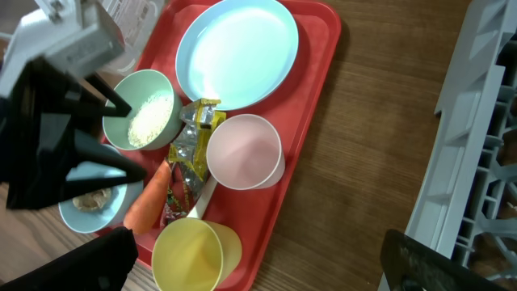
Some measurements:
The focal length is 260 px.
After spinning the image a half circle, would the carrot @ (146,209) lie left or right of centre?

Right.

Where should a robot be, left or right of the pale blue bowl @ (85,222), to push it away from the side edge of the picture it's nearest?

Left.

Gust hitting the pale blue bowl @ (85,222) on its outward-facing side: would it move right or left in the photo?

Right.

